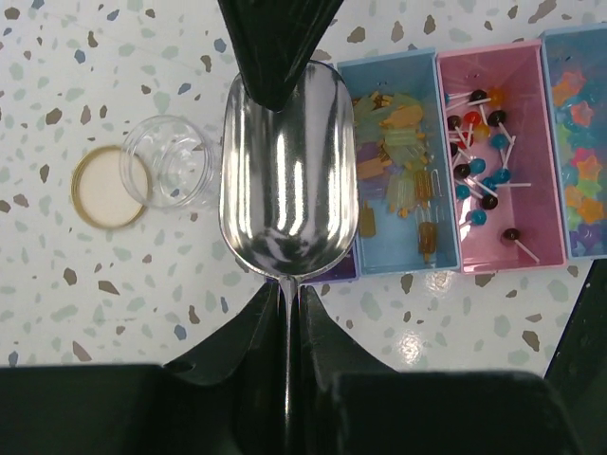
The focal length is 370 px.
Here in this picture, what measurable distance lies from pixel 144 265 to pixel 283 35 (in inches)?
12.50

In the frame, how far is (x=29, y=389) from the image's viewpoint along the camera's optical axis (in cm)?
3.2

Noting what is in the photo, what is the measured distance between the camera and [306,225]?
14.4 cm

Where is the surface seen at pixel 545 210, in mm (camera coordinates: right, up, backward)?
(180, 15, -279)

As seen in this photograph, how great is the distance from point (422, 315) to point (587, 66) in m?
0.251

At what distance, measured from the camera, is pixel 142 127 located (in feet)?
1.254

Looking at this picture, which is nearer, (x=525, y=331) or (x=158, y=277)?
(x=525, y=331)

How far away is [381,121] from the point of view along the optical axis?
13.39 inches

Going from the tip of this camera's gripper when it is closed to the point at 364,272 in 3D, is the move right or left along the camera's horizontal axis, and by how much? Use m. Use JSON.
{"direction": "right", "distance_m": 0.052}

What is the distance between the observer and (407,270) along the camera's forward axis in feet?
0.942

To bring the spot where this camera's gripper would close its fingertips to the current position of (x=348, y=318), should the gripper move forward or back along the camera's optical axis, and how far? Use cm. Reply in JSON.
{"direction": "forward", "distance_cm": 20.2}

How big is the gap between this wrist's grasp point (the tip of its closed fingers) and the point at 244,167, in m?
0.054

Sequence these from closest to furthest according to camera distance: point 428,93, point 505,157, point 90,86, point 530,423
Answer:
point 530,423 < point 428,93 < point 505,157 < point 90,86

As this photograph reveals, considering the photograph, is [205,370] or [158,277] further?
[158,277]

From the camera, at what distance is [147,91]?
38.5 centimetres

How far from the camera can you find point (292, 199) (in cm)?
14.8

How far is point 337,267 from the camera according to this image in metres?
0.297

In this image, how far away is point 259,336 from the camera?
9.2 centimetres

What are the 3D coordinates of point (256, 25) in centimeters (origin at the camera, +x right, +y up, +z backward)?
(-1.7, 6.6, -11.8)

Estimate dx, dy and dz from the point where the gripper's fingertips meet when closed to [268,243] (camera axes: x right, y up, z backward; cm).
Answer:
(-0.7, 2.0, 0.7)

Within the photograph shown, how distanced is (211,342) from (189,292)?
0.301 meters

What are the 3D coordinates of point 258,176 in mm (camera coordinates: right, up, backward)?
(-21, 22, -152)

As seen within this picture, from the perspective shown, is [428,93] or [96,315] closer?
[428,93]

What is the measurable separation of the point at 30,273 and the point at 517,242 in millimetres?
486

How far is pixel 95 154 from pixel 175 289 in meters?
0.166

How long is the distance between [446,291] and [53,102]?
1.485ft

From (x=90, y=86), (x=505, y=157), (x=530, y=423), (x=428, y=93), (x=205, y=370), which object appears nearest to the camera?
(x=530, y=423)
